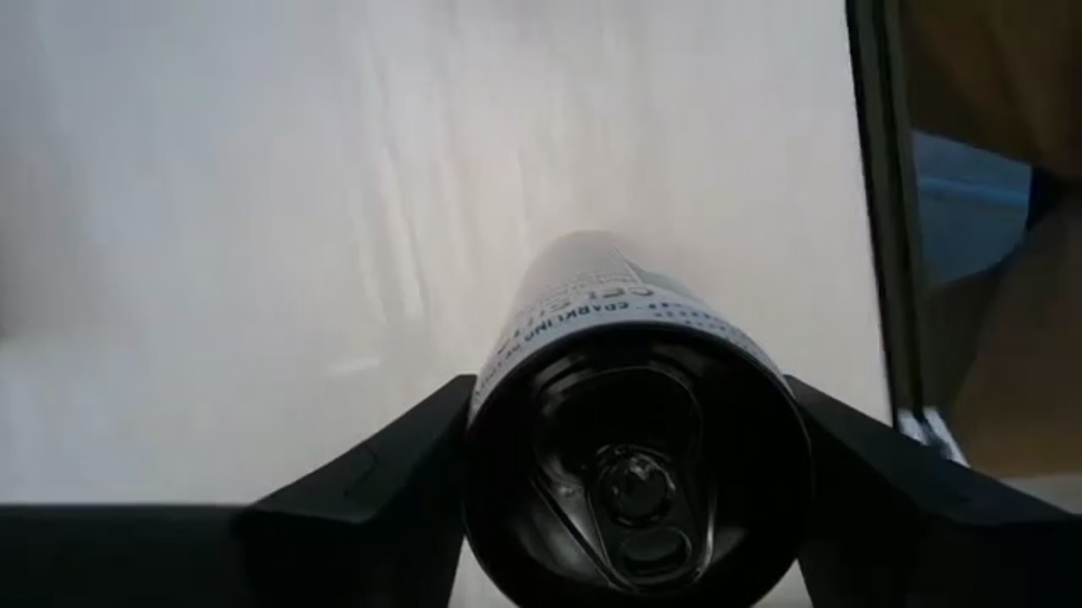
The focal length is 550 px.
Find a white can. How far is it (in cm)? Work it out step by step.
Pixel: (629, 421)
Opposite edges: (470, 420), (802, 420)
Apparent size = 802 − 470 = 332 px
True size ≈ 5.1 cm
Depth = focal length × true size ÷ apparent size = 550 × 5.1 ÷ 332 = 8.4 cm
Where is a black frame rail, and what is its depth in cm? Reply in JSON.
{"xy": [883, 201], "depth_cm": 27.2}
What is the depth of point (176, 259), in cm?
31.2
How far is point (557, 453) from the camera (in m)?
0.08
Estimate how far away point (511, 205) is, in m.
0.29
